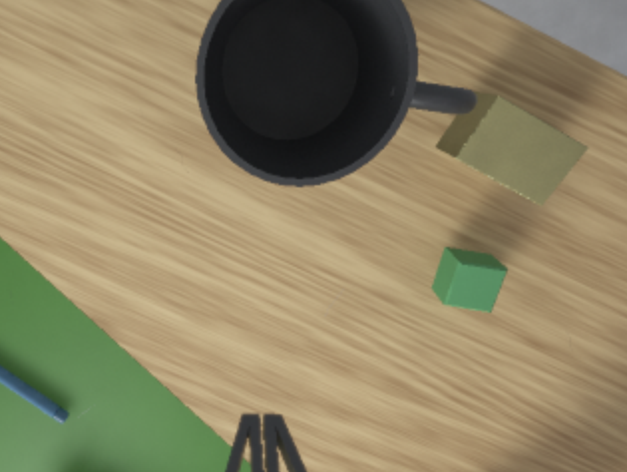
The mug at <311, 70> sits 30.1 centimeters from the camera.
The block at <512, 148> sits 29.2 centimeters from the camera.
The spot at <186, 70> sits 29.7 centimeters from the camera.
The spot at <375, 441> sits 38.2 centimeters from the camera.
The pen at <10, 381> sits 33.3 centimeters from the camera.
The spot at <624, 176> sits 34.0 centimeters from the camera.
